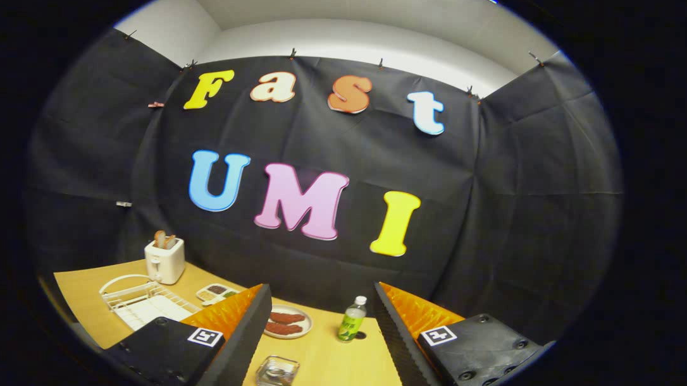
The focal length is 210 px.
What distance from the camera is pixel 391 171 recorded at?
885mm

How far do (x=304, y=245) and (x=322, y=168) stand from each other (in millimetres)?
381

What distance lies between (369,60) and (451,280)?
1.442 metres

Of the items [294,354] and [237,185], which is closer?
[294,354]

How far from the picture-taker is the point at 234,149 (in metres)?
0.874

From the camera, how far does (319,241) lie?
839 mm

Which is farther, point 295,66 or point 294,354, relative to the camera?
point 295,66

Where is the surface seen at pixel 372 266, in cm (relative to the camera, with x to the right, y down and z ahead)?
(12.9, 36.4, 83.8)

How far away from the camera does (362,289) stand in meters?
0.822

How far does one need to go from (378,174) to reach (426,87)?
68.0 cm

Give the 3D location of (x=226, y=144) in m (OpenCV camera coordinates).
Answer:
(-0.567, -0.283, 0.875)

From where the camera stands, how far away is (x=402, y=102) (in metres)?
0.933

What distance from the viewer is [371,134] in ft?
2.977

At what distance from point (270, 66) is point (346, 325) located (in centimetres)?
143.7

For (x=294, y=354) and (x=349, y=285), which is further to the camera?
(x=349, y=285)

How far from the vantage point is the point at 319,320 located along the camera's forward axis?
0.594 m

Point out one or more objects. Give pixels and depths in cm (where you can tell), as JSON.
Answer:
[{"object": "white wire dish rack", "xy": [137, 298]}, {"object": "pale wooden table", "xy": [333, 371]}, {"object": "white cap", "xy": [361, 300], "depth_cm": 50.5}, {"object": "small cream toaster", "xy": [164, 260], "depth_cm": 49.2}, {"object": "small clear square container", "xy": [277, 374]}]

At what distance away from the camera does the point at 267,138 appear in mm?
887
